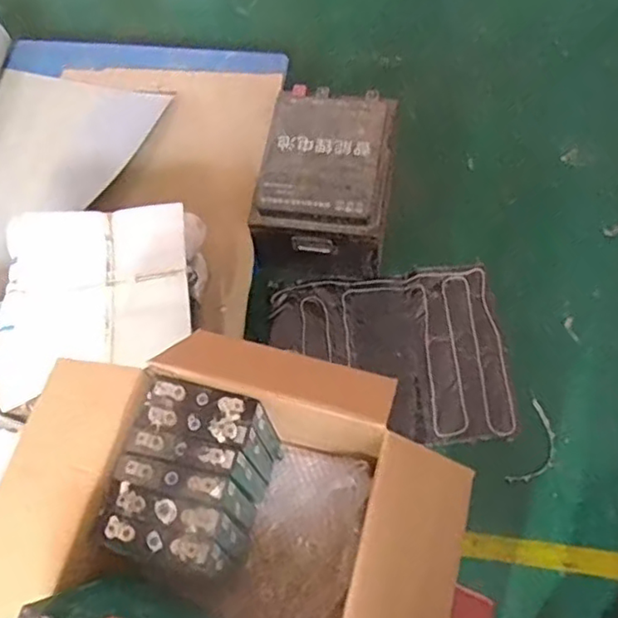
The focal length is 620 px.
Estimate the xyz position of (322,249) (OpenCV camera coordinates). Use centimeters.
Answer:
(3.2, -13.9, 145.0)

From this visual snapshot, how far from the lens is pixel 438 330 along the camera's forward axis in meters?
1.513

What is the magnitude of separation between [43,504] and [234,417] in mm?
242

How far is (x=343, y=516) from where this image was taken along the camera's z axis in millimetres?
861

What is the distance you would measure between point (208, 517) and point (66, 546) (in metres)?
0.156

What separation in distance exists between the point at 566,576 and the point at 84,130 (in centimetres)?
151.7

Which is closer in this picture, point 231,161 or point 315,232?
point 315,232

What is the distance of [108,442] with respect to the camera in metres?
0.729

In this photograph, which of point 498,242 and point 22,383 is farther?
point 498,242

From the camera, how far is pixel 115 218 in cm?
122.6

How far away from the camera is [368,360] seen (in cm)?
152.3

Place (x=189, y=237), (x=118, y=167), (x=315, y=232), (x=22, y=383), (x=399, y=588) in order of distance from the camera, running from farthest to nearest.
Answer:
1. (x=118, y=167)
2. (x=315, y=232)
3. (x=189, y=237)
4. (x=22, y=383)
5. (x=399, y=588)

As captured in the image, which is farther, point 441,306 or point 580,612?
point 441,306

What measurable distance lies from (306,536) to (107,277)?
62.1 centimetres

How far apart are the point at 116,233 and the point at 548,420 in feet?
3.369

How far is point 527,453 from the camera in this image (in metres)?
1.395

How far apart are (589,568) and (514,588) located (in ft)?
0.532

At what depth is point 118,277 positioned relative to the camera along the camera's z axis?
1.181m

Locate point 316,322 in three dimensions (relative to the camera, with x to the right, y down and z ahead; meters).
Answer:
(0.018, 0.034, 1.546)

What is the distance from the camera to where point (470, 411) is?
1437 mm

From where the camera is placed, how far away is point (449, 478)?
72.4 centimetres

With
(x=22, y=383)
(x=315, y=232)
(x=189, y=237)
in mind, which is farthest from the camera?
(x=315, y=232)

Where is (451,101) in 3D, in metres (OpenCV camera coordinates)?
(0.404, -0.587, 1.753)
